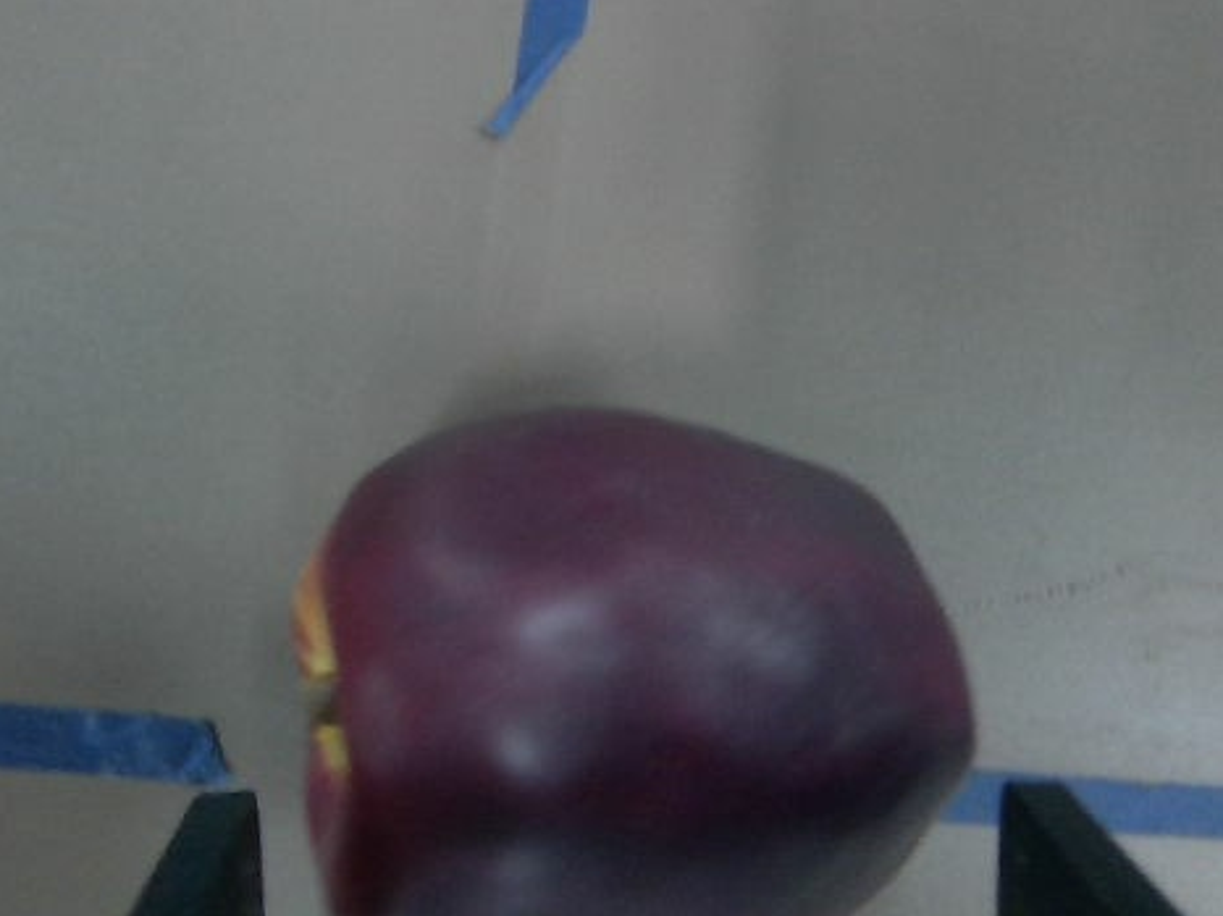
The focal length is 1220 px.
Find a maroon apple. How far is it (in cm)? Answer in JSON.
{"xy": [633, 660], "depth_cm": 13.9}
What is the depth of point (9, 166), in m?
0.18
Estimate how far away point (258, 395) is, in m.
0.19
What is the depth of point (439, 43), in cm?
18.8
